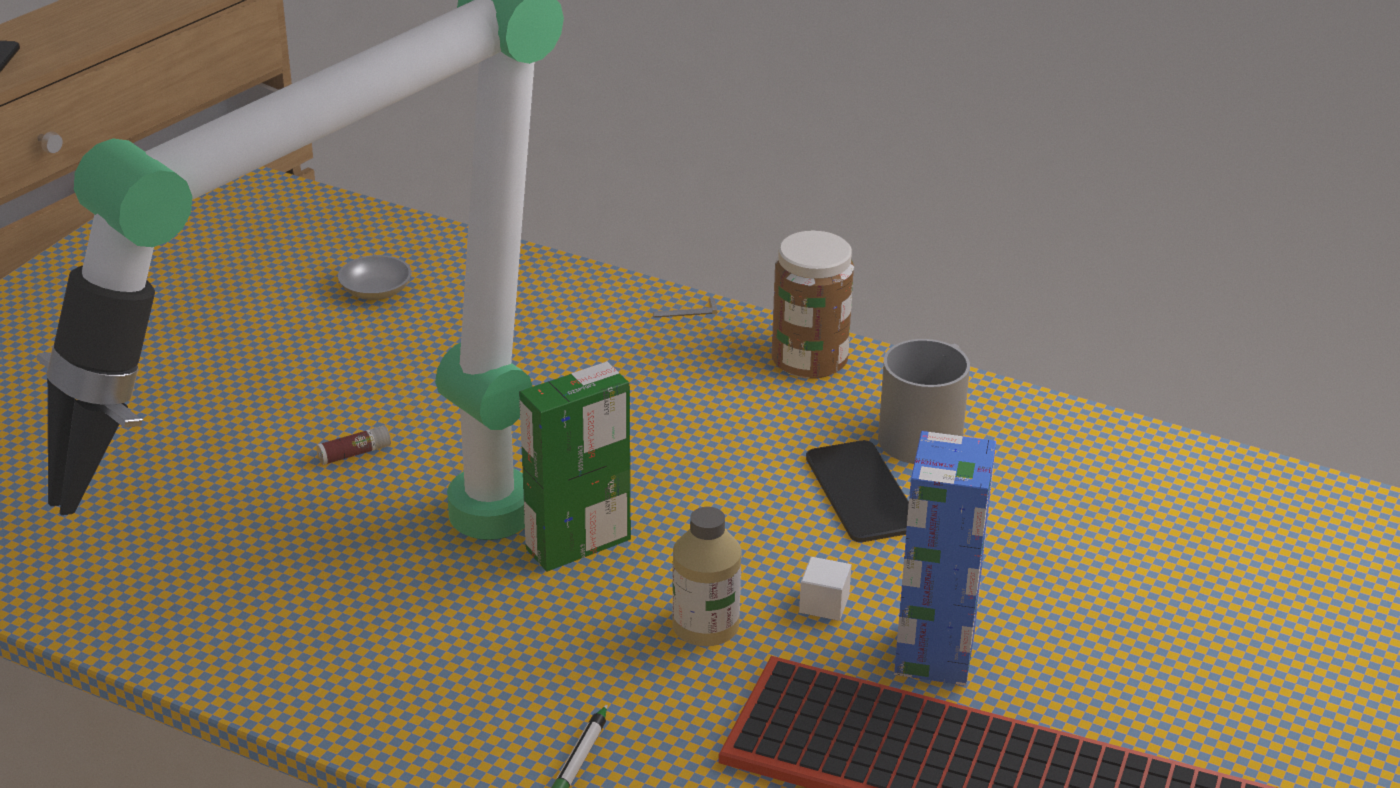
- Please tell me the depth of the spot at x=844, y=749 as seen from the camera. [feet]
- 5.8ft
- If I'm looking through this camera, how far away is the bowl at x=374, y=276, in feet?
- 7.8ft
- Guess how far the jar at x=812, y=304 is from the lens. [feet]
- 7.1ft
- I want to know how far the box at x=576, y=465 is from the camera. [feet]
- 6.3ft
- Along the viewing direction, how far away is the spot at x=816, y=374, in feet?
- 7.3ft
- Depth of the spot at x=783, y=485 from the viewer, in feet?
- 6.8ft
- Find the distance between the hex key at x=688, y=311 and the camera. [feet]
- 7.6ft
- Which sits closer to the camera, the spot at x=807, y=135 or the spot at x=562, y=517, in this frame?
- the spot at x=562, y=517
